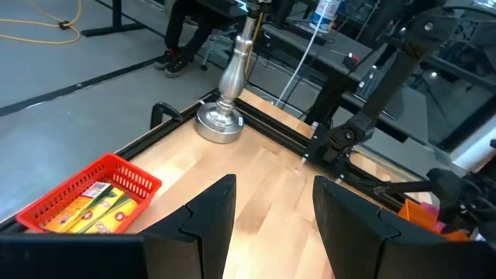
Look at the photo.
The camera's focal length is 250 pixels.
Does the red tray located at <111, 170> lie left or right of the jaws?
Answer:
left
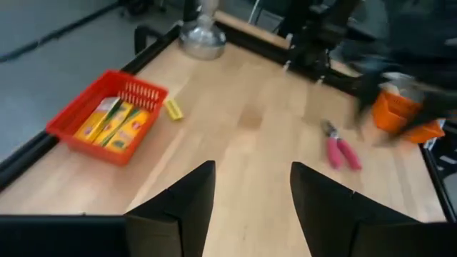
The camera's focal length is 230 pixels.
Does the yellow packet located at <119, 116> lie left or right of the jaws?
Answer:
left
